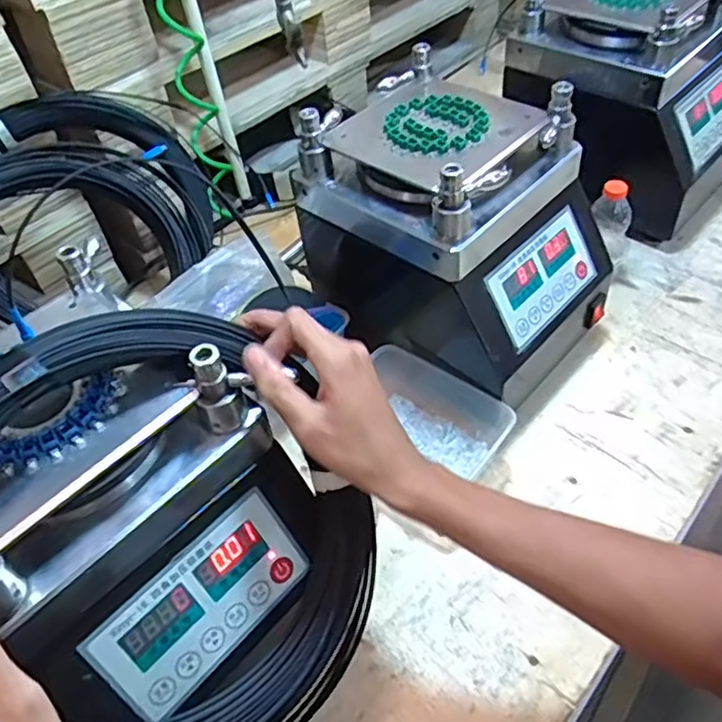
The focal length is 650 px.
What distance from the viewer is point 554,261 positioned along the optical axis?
2.218ft

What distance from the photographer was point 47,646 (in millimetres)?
408

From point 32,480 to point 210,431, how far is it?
113 millimetres

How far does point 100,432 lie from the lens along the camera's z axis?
42.1 centimetres

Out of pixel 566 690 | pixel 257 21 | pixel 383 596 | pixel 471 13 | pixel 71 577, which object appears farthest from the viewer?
pixel 471 13

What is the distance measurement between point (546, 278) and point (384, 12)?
1.045m

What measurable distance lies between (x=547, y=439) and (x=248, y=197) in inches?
24.41

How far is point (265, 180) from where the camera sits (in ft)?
3.358

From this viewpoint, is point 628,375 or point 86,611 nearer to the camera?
point 86,611

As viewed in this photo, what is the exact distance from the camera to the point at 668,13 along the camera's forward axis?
2.282 ft

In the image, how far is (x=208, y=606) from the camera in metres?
0.467

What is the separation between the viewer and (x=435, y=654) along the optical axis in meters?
0.575

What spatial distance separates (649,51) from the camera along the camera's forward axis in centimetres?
74.0

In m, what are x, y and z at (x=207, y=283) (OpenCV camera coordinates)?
(-0.170, -0.087, 0.714)

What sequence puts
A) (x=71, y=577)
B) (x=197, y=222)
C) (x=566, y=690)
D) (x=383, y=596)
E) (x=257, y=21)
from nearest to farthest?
(x=71, y=577) → (x=566, y=690) → (x=383, y=596) → (x=197, y=222) → (x=257, y=21)

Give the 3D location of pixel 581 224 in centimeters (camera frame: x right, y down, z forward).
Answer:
(23.8, -14.8, 69.2)

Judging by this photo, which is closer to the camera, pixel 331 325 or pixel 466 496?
pixel 466 496

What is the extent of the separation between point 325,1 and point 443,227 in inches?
28.78

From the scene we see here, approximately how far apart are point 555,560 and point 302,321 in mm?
222

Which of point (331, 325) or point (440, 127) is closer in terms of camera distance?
point (440, 127)

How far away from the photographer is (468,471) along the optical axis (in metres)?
0.687

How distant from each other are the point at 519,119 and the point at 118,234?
0.679 metres

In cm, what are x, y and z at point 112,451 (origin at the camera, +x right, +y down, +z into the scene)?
(-15.8, 5.7, 41.3)
